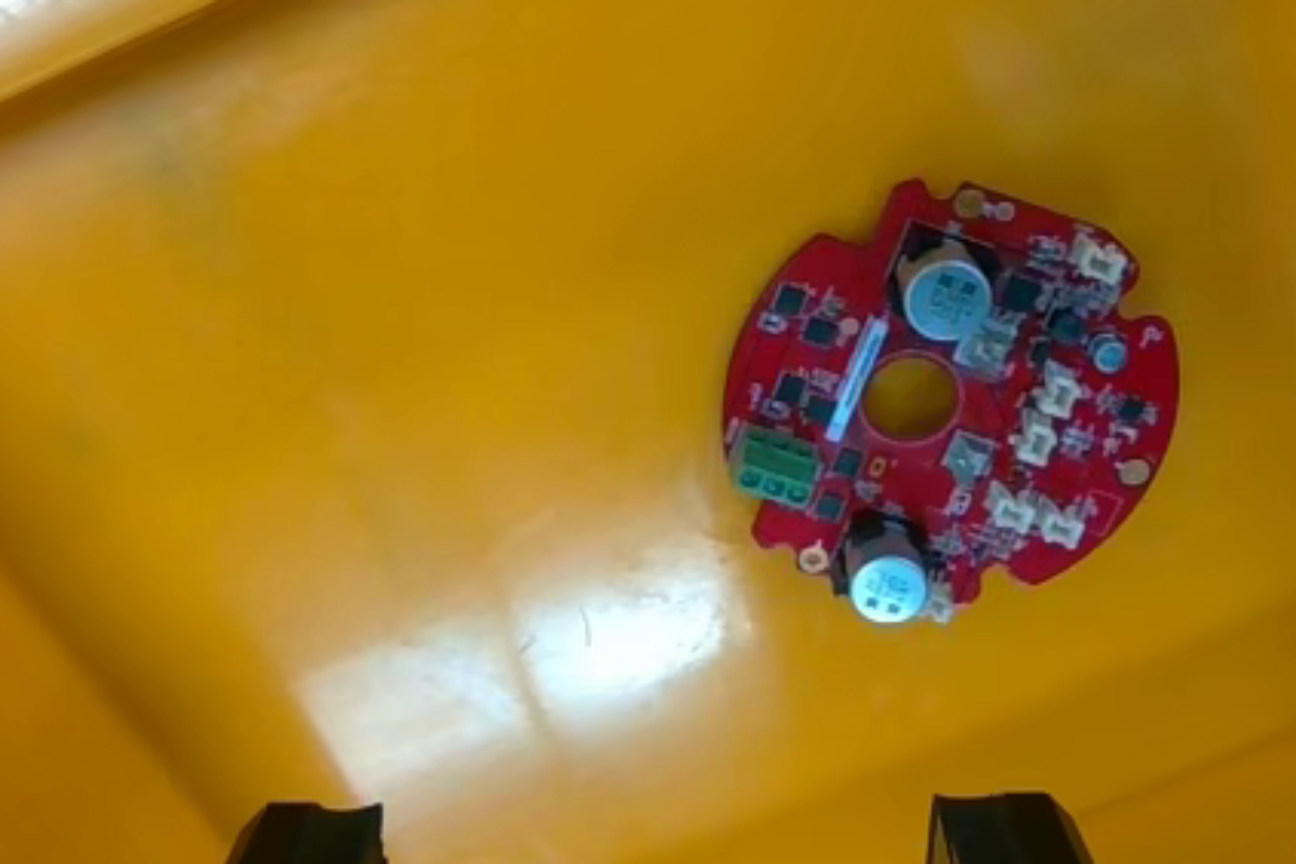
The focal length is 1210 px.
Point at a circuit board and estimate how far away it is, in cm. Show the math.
Location: (945, 402)
Endpoints: (743, 330), (1154, 473)
Apparent size = sqrt((1154 - 743)**2 + (473 - 330)**2) = 435 px
Physical size ~ 9.0 cm
Depth = focal length * physical size / apparent size = 1210 * 9.0 / 435 = 25.0 cm
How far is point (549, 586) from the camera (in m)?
0.263
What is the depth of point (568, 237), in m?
0.232
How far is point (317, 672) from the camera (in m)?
0.266
